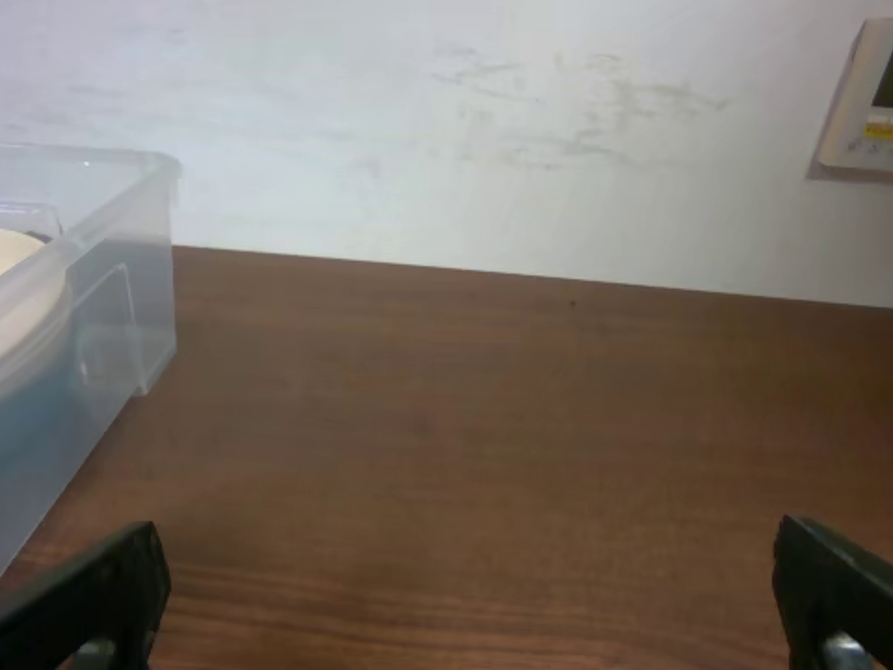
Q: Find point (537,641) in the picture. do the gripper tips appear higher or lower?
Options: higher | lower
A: higher
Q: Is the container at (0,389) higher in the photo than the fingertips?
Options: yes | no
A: yes
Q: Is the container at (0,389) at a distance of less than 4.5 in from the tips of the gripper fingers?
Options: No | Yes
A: No
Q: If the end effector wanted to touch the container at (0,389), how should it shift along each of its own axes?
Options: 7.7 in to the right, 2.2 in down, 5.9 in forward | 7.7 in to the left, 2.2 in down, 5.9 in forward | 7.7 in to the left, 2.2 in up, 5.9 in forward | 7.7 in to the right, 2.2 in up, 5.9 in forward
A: 7.7 in to the left, 2.2 in down, 5.9 in forward
